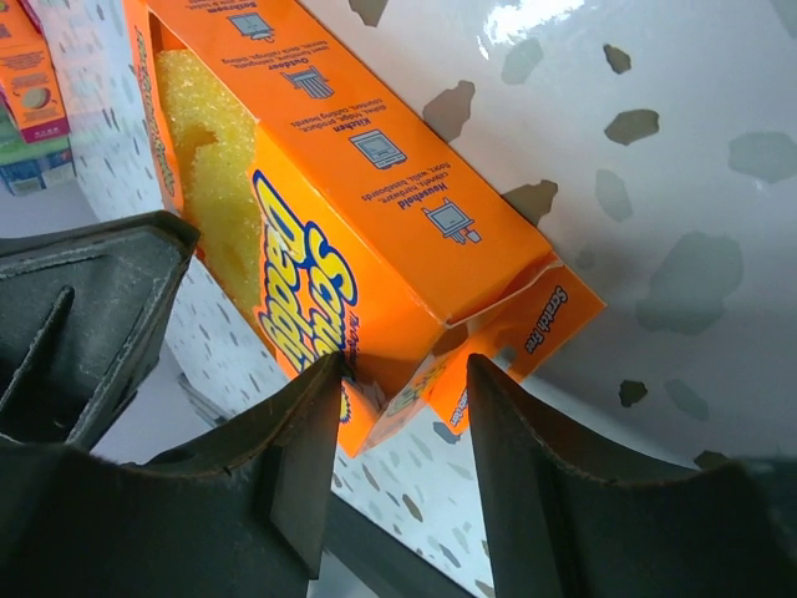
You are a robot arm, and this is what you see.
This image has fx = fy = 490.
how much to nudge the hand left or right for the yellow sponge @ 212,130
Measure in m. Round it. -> 0.05 metres to the left.
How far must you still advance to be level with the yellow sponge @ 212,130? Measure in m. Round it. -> 0.04 metres.
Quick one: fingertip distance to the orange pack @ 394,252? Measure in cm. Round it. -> 5 centimetres.
